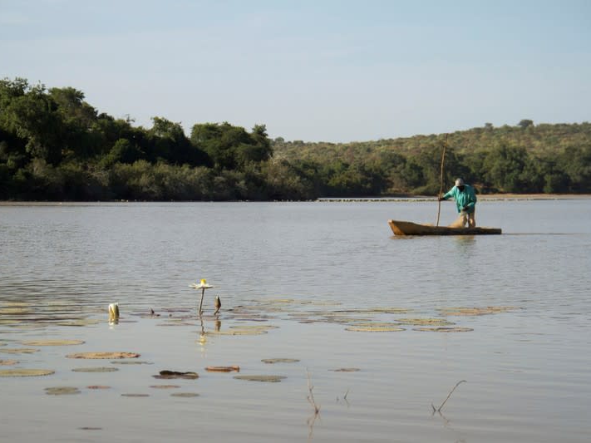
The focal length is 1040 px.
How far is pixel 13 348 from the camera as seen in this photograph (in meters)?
12.1

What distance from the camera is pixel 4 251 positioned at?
3239cm

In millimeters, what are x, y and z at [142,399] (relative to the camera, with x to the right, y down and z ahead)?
(-1366, 1589, 9311)

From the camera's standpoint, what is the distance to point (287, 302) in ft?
60.3

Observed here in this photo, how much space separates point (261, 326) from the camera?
47.9ft

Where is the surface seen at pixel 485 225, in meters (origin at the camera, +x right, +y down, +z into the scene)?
(11.43, 0.25, 62.51)

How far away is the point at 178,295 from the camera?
19.6m

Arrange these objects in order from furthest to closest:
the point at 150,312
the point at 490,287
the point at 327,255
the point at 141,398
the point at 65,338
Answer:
1. the point at 327,255
2. the point at 490,287
3. the point at 150,312
4. the point at 65,338
5. the point at 141,398

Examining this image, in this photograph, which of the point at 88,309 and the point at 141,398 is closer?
the point at 141,398

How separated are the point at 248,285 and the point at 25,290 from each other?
15.0 feet

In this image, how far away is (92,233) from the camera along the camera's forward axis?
45.3 m

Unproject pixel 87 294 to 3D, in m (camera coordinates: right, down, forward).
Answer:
(-3.90, 1.37, 19.60)

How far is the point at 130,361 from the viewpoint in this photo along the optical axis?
11.4 m

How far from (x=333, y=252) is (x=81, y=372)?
78.6ft

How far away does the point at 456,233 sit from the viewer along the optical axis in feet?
142

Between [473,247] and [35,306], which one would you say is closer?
[35,306]

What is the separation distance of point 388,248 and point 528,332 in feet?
75.7

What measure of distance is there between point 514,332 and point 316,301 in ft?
16.8

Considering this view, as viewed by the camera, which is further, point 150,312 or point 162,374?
point 150,312

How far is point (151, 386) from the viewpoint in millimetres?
9944

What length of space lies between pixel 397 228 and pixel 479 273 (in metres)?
17.3

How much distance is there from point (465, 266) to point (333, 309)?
11.9 meters

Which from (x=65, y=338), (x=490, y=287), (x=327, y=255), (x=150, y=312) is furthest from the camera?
(x=327, y=255)
